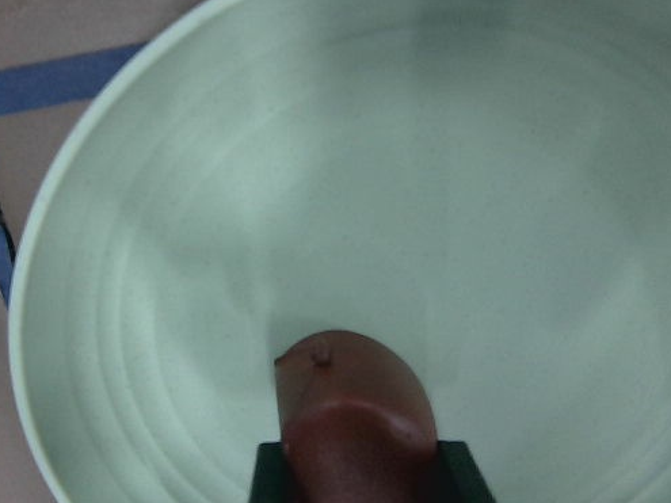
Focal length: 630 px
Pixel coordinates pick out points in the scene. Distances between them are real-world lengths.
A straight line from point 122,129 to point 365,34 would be 0.053m long.
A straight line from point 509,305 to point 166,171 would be 0.093m long.
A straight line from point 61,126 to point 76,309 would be 0.043m long.
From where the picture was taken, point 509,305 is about 0.166m away.
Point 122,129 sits 0.124m from the camera.
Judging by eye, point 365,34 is 0.132m from the camera.
